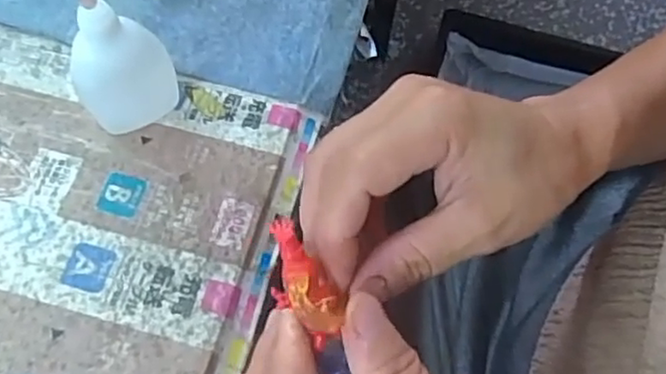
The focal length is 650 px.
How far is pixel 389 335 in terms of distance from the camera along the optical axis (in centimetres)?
22.7

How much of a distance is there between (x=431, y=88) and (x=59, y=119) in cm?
19.7

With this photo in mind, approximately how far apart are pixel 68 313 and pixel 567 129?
22.9 cm

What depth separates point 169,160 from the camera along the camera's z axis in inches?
12.75

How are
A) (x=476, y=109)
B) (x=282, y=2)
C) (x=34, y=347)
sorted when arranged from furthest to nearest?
(x=282, y=2)
(x=34, y=347)
(x=476, y=109)

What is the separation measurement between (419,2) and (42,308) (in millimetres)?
1063

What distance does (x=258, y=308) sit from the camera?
12.19 inches

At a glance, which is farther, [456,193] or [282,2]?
[282,2]

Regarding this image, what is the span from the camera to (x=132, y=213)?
0.314 m

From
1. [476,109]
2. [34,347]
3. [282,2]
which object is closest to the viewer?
[476,109]

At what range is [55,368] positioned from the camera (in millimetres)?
287

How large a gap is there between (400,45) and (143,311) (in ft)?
3.146

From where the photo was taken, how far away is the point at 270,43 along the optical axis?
1.149ft

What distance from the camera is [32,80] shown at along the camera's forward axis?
0.337 m

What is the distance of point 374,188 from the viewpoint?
0.230m

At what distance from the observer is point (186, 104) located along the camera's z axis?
0.336 meters

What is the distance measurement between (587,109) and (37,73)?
27.5 cm

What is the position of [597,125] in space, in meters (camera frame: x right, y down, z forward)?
(0.113, -0.027, 0.276)

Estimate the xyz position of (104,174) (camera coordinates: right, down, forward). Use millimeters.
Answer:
(-112, -8, 320)

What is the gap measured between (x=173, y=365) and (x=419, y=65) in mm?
955

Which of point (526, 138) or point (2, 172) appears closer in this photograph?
point (526, 138)

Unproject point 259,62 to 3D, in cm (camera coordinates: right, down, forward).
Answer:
(-3.9, -6.8, 34.4)
